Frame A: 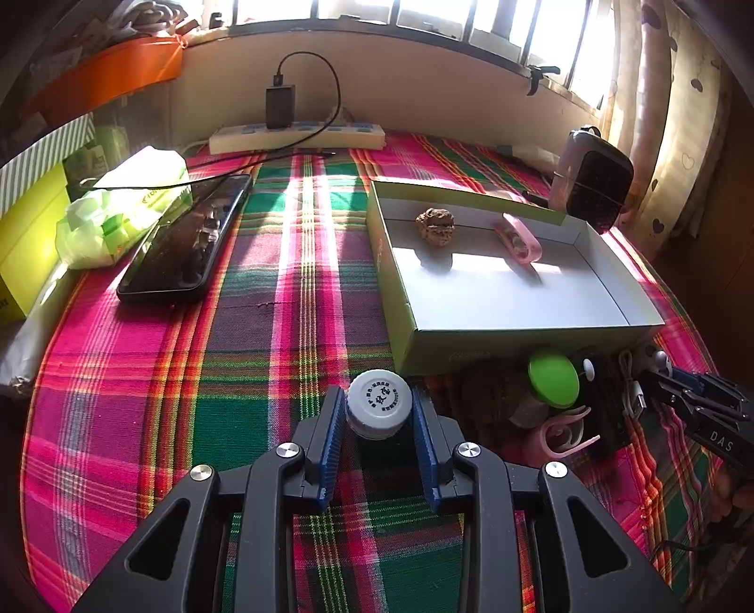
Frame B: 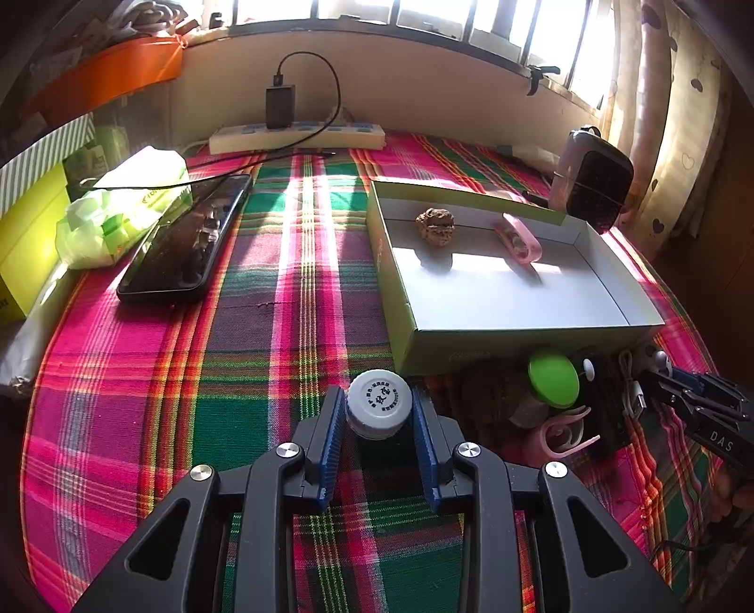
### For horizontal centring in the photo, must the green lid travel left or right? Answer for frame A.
left

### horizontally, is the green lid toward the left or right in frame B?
right

